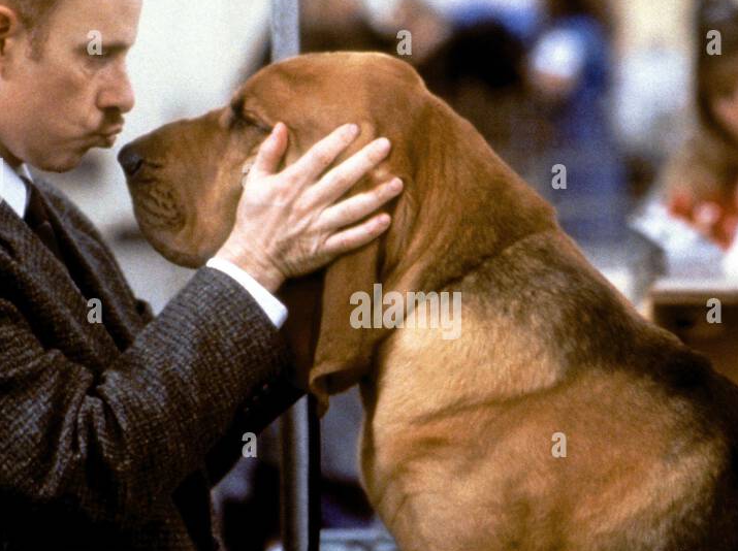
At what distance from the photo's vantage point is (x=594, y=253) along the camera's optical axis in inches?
201

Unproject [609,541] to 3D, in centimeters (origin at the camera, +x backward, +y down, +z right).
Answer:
(-200, 33, 30)

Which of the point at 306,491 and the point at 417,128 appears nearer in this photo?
the point at 417,128

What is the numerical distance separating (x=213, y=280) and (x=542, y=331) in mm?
414

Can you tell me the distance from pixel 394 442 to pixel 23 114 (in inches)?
24.2

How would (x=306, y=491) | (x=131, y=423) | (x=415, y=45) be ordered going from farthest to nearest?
(x=415, y=45) → (x=306, y=491) → (x=131, y=423)

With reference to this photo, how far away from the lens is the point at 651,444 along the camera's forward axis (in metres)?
2.03

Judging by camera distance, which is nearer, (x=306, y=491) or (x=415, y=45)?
(x=306, y=491)

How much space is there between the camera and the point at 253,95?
2083 mm

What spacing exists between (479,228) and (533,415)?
253mm

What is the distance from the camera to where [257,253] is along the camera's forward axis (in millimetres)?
2004

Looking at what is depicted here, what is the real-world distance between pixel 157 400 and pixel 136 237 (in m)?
1.56

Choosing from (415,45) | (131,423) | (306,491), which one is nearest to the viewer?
(131,423)

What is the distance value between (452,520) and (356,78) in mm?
554

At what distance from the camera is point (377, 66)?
206 cm

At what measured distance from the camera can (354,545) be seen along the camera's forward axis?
119 inches

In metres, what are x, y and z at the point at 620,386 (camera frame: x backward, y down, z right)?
(-2.04, 0.14, 0.31)

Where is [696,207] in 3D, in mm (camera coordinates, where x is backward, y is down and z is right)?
(-4376, -180, 872)

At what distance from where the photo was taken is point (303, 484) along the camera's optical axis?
2.44 metres

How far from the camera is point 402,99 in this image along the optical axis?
205cm

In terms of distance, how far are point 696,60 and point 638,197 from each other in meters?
1.49

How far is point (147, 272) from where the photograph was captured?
3726 millimetres

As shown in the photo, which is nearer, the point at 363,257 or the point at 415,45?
the point at 363,257
